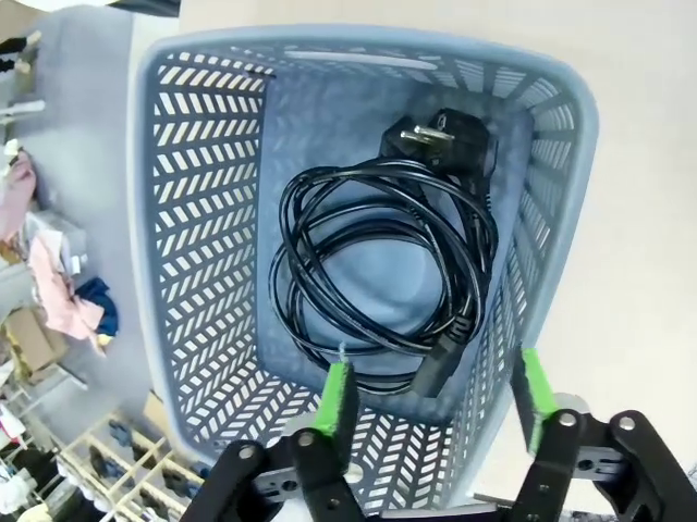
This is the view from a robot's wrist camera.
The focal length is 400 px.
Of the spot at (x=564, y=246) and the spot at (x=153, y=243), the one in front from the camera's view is the spot at (x=564, y=246).
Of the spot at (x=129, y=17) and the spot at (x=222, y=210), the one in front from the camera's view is the spot at (x=222, y=210).
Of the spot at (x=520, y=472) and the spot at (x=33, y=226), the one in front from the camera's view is the spot at (x=520, y=472).
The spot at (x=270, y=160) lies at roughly 303mm from the camera.
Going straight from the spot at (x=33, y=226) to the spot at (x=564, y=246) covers 2601mm.
